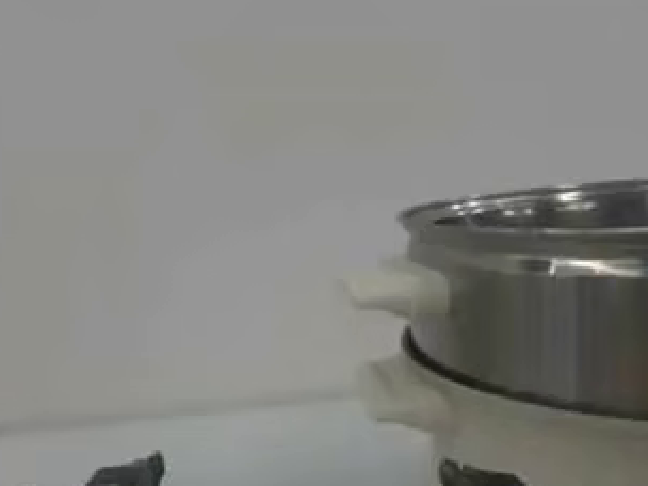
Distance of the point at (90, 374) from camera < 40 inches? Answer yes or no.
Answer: yes
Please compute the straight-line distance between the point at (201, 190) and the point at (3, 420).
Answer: about 12.8 inches
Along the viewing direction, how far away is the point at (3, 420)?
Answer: about 28.1 inches
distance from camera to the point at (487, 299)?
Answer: about 12.7 inches
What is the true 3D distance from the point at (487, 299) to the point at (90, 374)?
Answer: about 20.6 inches
